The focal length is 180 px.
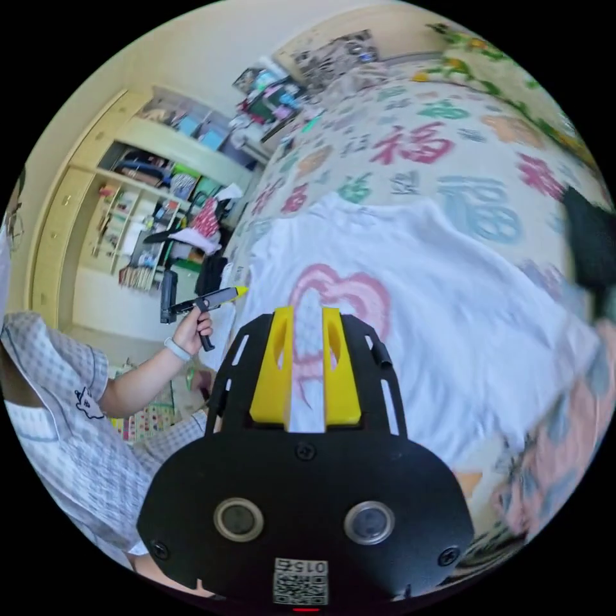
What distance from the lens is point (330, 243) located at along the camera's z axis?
383mm

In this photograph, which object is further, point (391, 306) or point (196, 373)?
point (196, 373)

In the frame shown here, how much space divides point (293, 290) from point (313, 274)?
0.219 feet

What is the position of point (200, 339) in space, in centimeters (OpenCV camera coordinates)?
(-27.5, 7.0, 42.4)

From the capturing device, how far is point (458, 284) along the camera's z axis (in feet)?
0.653

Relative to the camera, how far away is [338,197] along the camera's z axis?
39.7 centimetres

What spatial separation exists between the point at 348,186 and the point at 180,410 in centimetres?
219.9

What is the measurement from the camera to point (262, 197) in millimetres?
783

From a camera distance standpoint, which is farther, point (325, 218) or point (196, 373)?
point (196, 373)

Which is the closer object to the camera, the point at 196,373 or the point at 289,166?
the point at 289,166

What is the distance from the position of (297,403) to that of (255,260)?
0.497m

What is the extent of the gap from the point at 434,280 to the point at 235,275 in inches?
27.73

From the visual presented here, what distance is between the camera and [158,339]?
7.983 ft

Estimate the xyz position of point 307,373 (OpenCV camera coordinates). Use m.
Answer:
(0.005, 0.120, 0.348)

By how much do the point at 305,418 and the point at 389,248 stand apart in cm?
35.6

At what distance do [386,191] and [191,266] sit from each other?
8.562ft

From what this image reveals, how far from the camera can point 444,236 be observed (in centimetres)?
21.9

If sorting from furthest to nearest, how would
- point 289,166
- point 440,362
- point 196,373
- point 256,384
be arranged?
point 196,373 > point 289,166 > point 440,362 > point 256,384

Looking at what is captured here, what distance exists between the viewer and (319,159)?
1.701 feet

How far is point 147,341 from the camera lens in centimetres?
230.6

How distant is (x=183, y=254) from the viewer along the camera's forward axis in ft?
6.966

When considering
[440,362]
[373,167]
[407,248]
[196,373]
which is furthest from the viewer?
[196,373]

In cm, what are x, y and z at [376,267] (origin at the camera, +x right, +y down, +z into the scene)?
(12.5, -7.9, 29.5)
